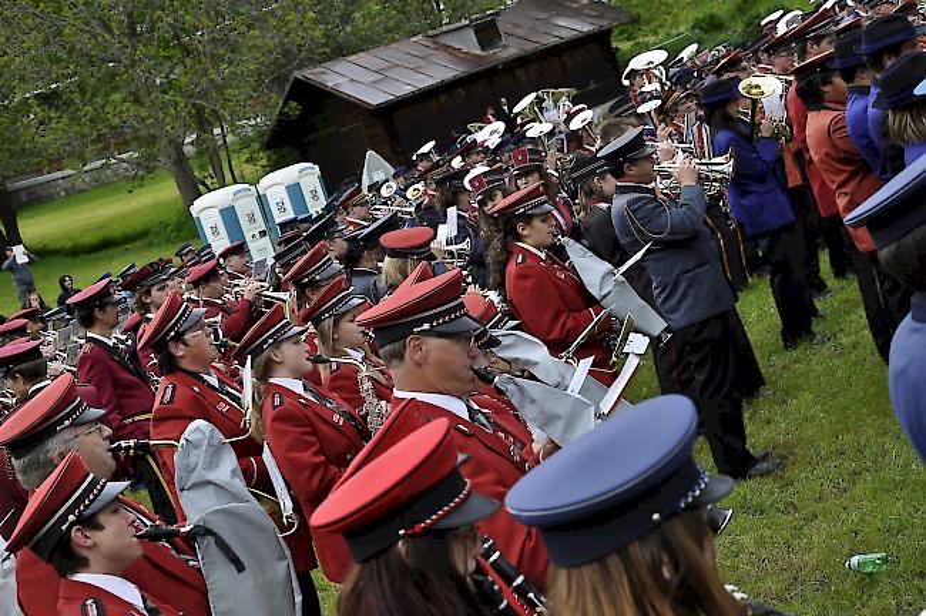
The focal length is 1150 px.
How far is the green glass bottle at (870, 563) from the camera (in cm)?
596.5
